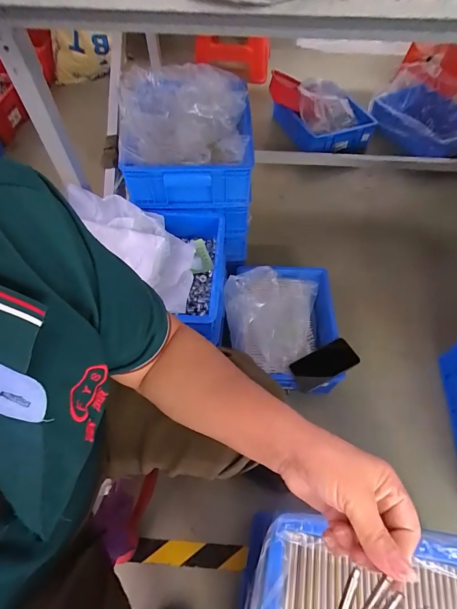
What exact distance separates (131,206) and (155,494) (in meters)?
0.66

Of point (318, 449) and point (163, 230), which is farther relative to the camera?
point (163, 230)

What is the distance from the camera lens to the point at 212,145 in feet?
2.52

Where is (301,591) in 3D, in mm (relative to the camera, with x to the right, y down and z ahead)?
(80, 313, 356)

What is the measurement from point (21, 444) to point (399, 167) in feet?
4.52

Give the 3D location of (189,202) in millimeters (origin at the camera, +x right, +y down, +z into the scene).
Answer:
(-94, -243, 777)

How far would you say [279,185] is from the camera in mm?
1236

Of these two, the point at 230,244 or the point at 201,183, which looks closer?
the point at 201,183

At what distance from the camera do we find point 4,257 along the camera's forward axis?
18.7 cm

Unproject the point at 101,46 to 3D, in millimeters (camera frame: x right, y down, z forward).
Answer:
(-525, -1070, 1352)

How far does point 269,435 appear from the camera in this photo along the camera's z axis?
0.30m

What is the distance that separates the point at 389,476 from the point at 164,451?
26.6 cm

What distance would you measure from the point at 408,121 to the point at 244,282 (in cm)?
126.9

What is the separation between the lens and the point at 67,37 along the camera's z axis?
133.5 centimetres

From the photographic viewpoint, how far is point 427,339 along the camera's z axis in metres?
1.08

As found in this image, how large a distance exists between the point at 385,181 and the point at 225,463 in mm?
1246

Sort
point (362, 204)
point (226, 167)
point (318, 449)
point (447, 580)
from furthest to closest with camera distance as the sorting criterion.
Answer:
1. point (362, 204)
2. point (226, 167)
3. point (447, 580)
4. point (318, 449)

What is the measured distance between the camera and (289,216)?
1248 mm

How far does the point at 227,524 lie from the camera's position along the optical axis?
28.46 inches

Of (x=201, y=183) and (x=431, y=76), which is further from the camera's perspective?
(x=431, y=76)

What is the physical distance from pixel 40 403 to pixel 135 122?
2.436 ft

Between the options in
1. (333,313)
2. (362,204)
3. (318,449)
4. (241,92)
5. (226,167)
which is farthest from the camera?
(362,204)

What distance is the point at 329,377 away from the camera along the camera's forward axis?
0.77 meters
